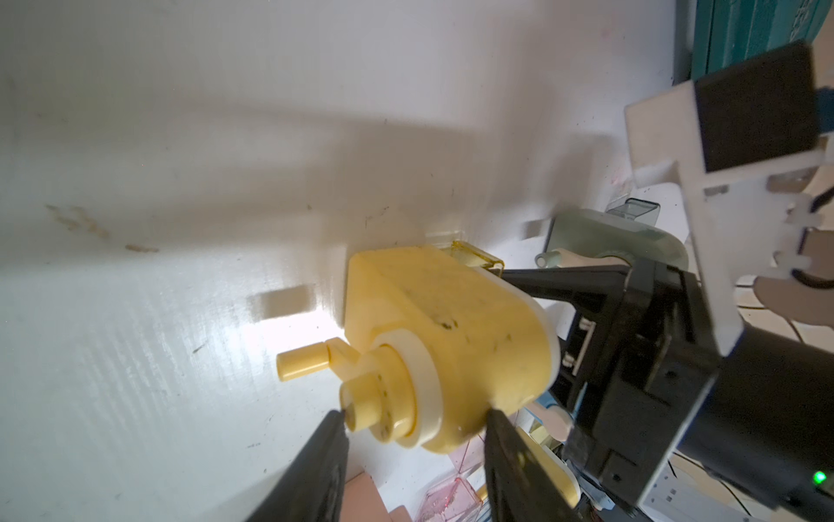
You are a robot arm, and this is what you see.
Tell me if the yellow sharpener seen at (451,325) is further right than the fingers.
Yes

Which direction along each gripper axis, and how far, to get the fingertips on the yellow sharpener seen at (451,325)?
Right 1.2 cm, up 2.5 cm, forward 1.6 cm

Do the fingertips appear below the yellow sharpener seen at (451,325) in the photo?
Yes

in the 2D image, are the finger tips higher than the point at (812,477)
Yes

